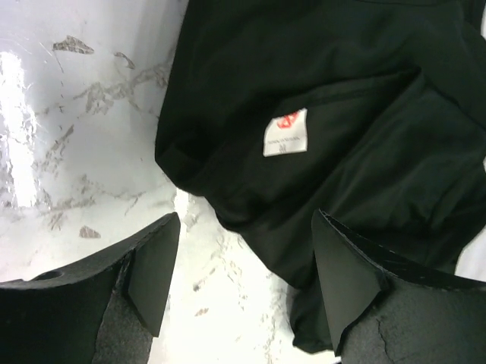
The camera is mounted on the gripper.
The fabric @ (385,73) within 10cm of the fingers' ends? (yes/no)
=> No
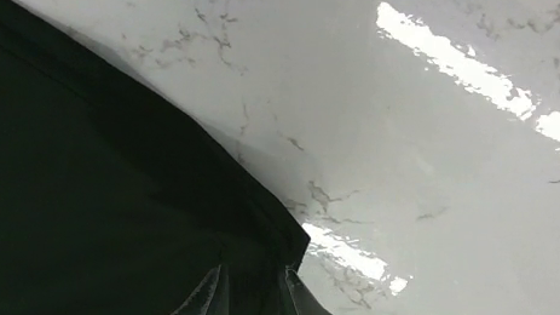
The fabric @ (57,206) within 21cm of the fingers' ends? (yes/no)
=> Yes
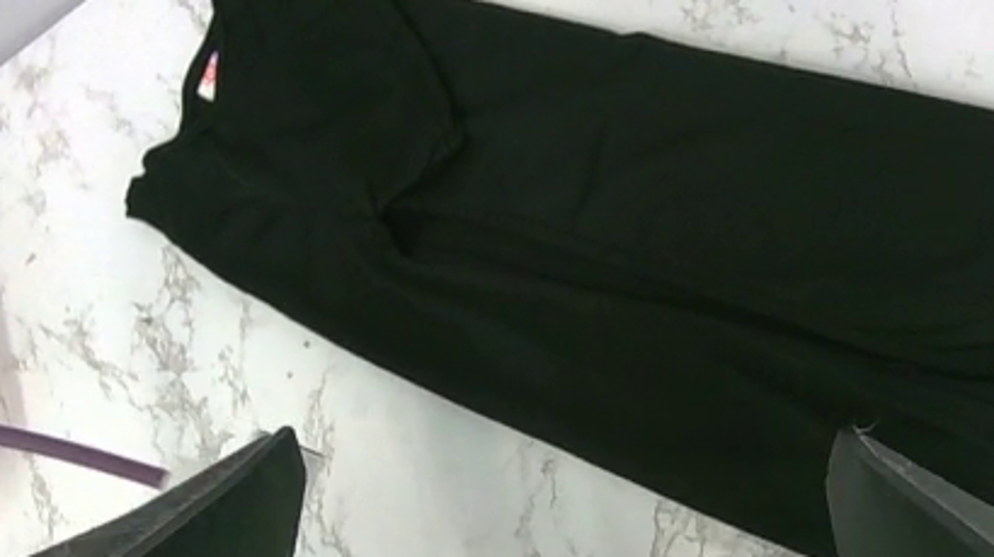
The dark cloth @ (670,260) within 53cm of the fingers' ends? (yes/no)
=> Yes
